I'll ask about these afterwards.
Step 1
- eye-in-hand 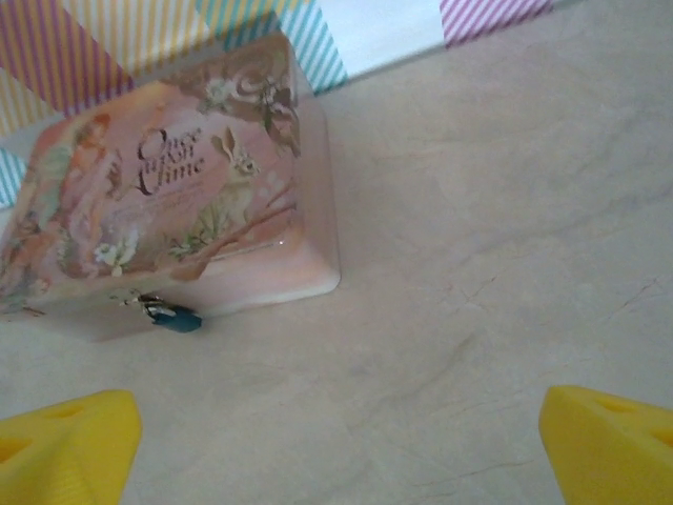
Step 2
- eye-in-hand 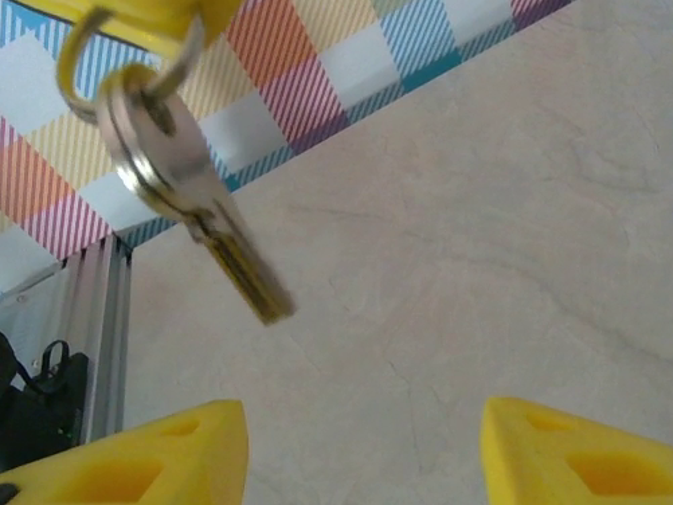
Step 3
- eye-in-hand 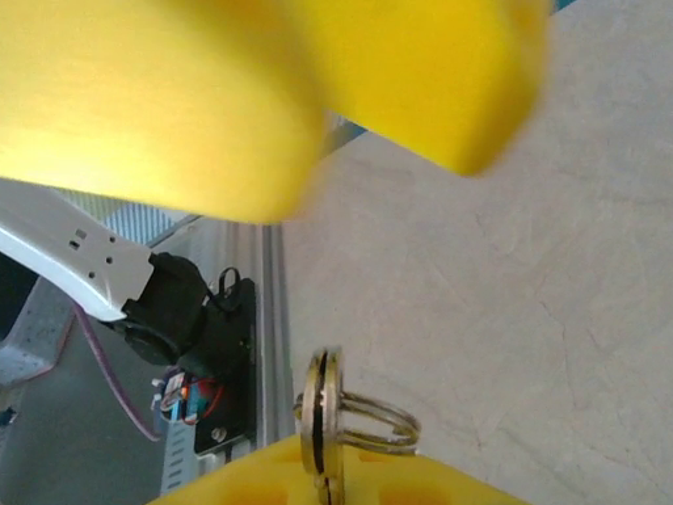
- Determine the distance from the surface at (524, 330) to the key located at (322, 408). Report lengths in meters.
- Approx. 0.349 m.
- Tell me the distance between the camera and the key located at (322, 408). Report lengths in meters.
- Approx. 0.063 m.
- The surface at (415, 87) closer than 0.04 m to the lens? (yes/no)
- No.
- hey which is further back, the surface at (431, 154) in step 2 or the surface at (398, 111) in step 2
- The surface at (398, 111) in step 2.
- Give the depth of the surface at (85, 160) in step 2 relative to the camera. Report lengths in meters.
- Approx. 0.649 m.
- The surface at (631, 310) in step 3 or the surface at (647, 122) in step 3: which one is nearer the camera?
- The surface at (631, 310) in step 3.
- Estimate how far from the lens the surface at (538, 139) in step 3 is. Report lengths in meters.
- Approx. 0.484 m.
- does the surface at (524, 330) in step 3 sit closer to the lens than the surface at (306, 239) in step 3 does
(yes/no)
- Yes.
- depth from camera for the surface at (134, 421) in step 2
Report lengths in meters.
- Approx. 0.457 m.
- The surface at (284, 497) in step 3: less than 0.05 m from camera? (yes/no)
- No.
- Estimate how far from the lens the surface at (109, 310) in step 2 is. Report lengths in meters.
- Approx. 0.587 m.
